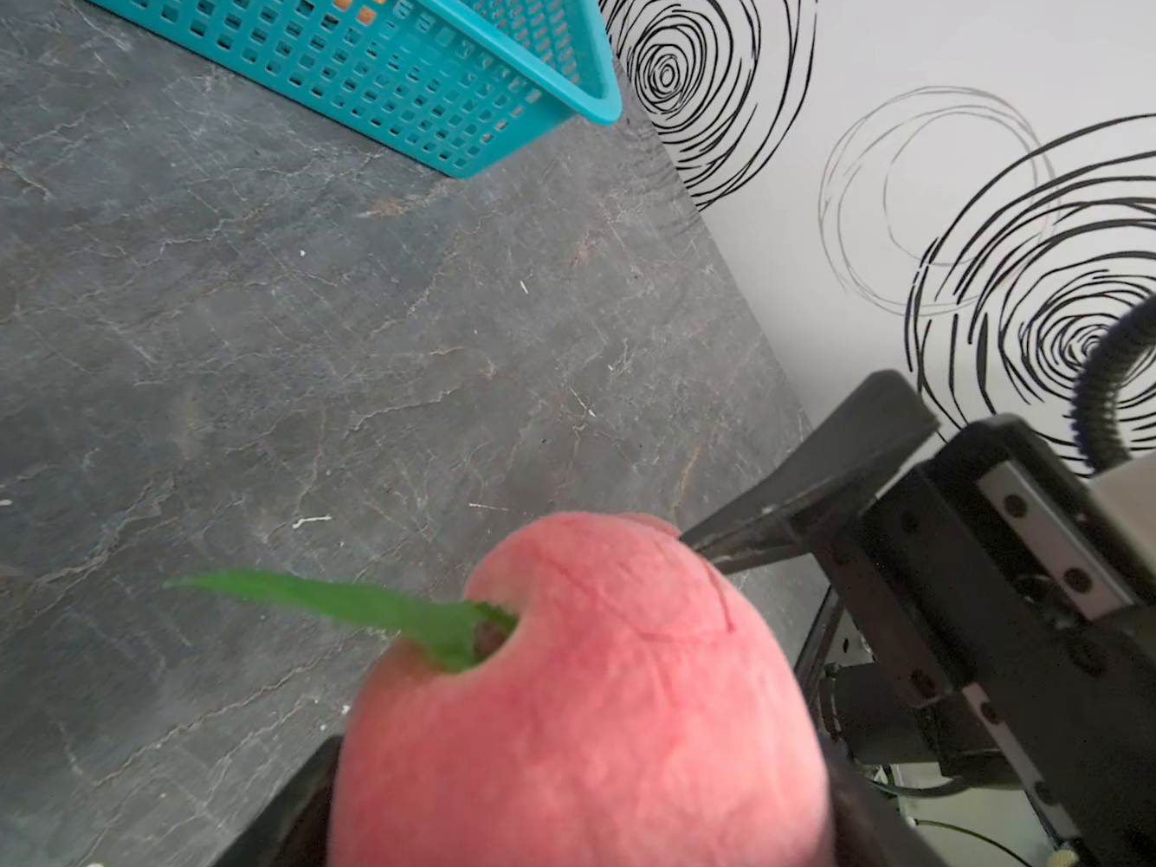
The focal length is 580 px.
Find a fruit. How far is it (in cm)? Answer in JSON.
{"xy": [584, 790], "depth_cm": 6.2}
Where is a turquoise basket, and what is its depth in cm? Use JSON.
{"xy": [450, 54], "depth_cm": 27.5}
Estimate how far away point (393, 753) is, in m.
0.07
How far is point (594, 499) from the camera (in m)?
0.36
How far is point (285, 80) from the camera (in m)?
0.29
